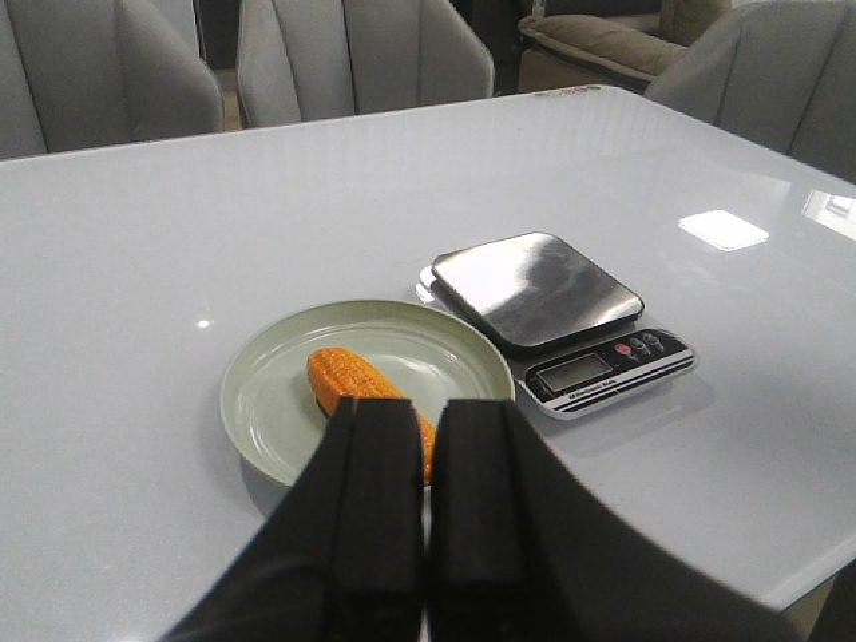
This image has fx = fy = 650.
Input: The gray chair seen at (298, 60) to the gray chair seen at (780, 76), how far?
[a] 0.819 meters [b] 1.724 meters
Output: a
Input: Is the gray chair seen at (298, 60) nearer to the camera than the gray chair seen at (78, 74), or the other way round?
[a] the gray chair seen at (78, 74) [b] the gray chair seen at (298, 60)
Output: a
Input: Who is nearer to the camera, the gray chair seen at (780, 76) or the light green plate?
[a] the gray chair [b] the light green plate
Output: b
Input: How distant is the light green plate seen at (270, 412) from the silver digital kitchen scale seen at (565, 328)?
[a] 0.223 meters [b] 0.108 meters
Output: a
